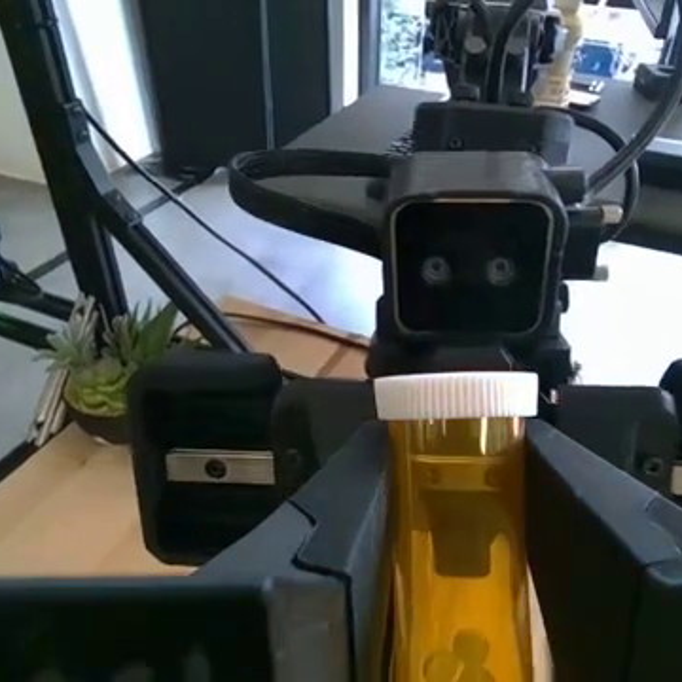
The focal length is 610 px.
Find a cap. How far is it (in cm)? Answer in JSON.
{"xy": [457, 396], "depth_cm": 9.5}
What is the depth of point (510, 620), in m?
0.097
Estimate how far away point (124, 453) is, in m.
0.580
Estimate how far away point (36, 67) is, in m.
0.469
